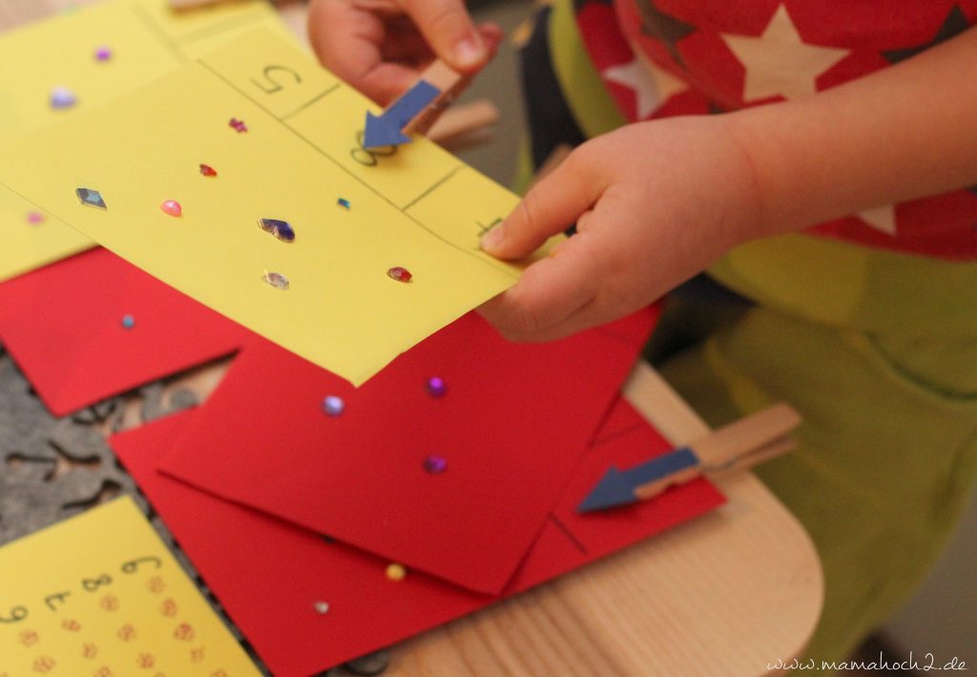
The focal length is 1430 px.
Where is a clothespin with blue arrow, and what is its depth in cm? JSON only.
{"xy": [699, 458], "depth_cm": 47.9}
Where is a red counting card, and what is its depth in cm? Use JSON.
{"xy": [416, 439], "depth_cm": 47.1}
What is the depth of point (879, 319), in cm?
54.2
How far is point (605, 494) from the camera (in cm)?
46.5
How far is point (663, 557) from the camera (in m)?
0.465
